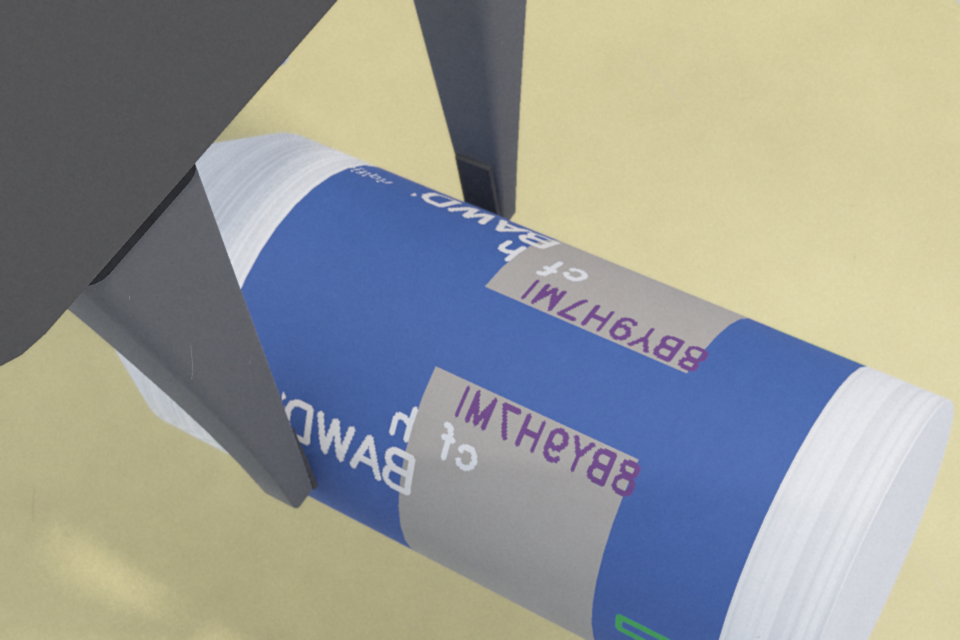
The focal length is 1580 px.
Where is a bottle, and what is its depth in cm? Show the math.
Position in the image: (565, 412)
Edge pixels: (462, 575), (593, 254)
Span in the image = sqrt((593 - 462)^2 + (575 - 254)^2) = 347 px
True span: about 6.3 cm
Depth = focal length * true span / span in the image = 1580 * 6.3 / 347 = 28.7 cm
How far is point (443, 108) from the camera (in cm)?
29.7
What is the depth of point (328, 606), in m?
0.395
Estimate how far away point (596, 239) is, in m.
0.430
